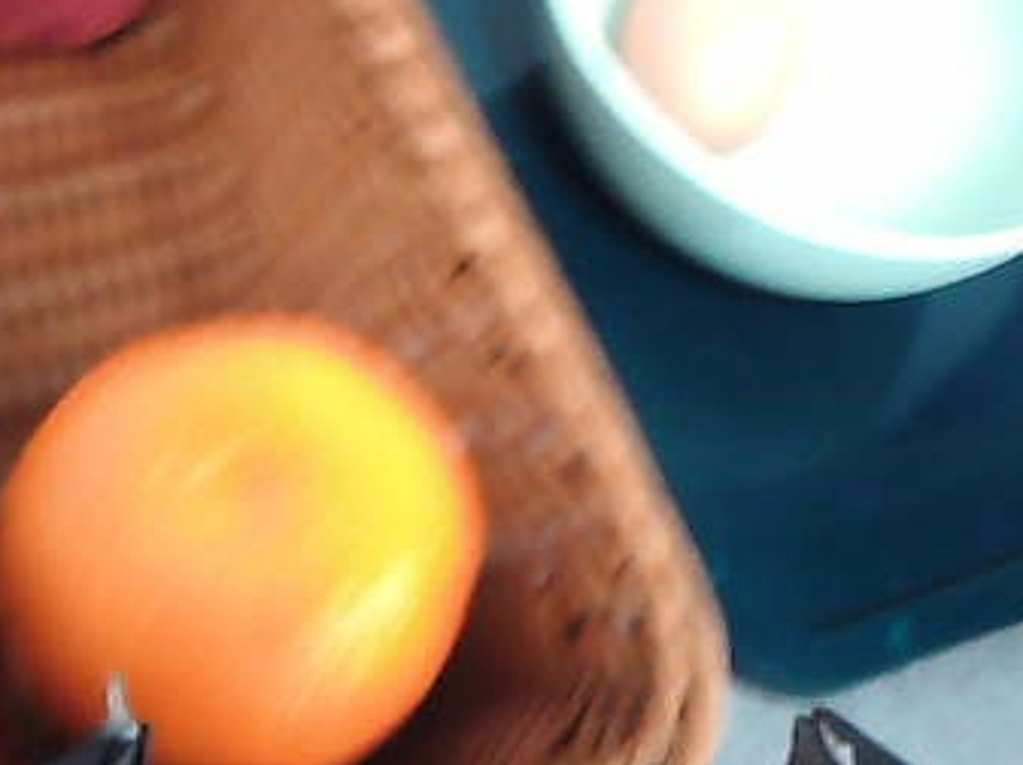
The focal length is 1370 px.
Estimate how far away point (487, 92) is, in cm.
33.5
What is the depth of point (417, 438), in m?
0.22
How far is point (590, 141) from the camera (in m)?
0.30
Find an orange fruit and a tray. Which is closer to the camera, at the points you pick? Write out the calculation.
Orange fruit: at (241, 526), depth ≈ 20.3 cm
Tray: at (903, 475), depth ≈ 31.3 cm
Depths: 20.3 < 31.3
Closer to the camera: orange fruit
